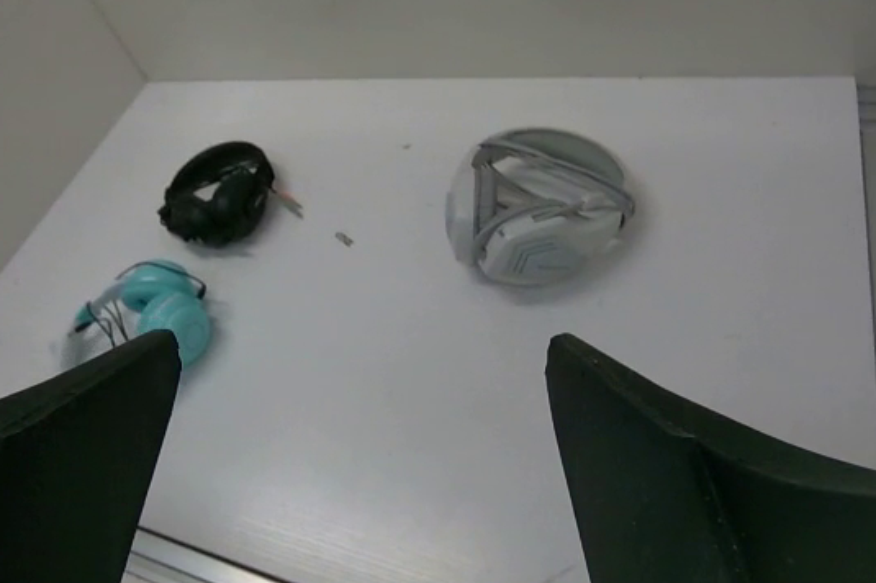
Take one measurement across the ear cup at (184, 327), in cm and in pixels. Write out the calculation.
True size: about 8.1 cm
Opposite edges: (149, 302), (207, 344)
Size in pixels = sqrt((207 - 149)^2 + (344 - 302)^2) = 72 px
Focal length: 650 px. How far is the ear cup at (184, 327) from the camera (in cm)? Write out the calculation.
Depth = focal length * true size / size in pixels = 650 * 8.1 / 72 = 73.1 cm
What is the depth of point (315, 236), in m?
0.83
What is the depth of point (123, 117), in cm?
113.7
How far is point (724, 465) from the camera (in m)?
0.07
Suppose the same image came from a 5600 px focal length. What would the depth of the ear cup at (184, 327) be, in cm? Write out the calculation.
Depth = focal length * true size / size in pixels = 5600 * 8.1 / 72 = 630.0 cm
